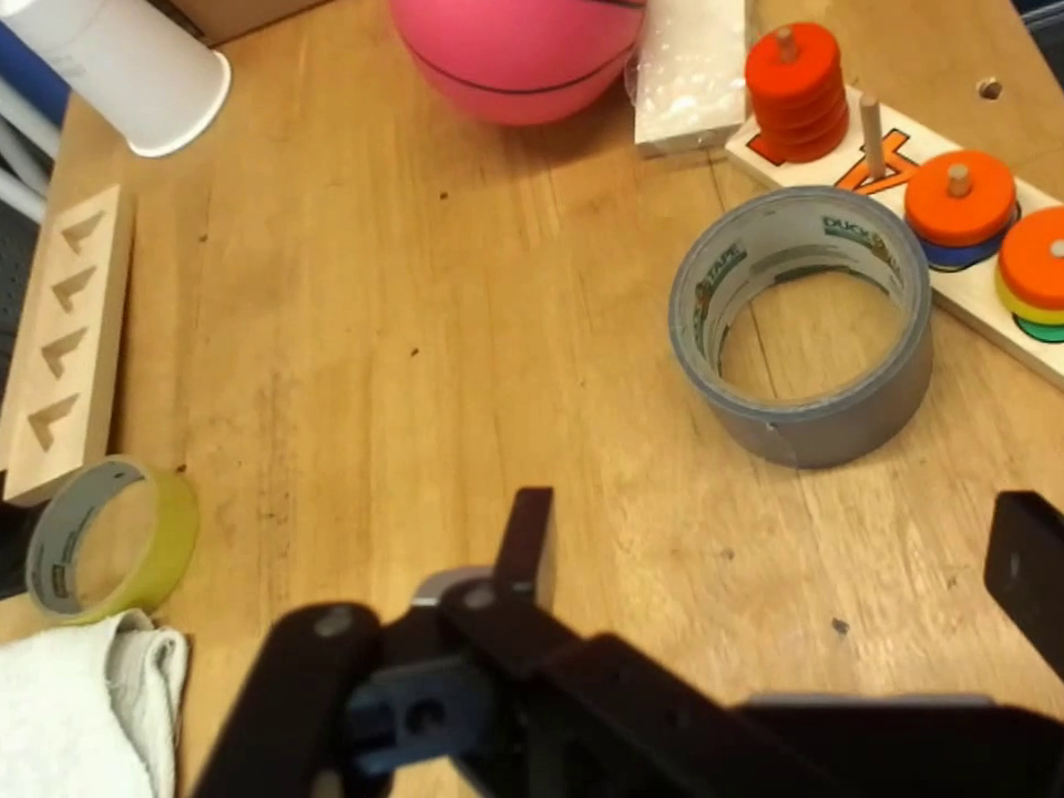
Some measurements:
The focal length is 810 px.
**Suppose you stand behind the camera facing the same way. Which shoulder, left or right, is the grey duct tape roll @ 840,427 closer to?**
right

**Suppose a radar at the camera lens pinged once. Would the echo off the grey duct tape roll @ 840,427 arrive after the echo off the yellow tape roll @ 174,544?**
no

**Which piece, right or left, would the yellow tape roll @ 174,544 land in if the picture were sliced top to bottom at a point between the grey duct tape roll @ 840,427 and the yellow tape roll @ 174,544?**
left

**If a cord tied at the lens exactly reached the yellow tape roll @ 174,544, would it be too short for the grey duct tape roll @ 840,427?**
no

